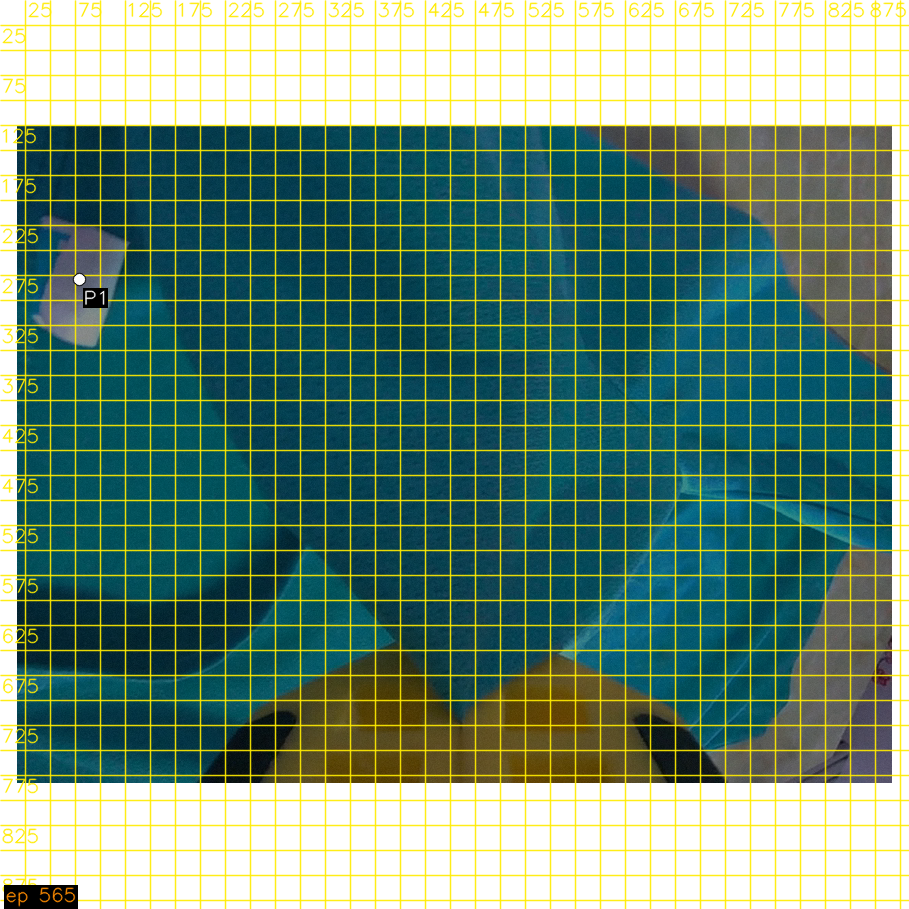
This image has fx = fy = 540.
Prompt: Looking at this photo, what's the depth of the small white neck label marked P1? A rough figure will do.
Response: 12 cm

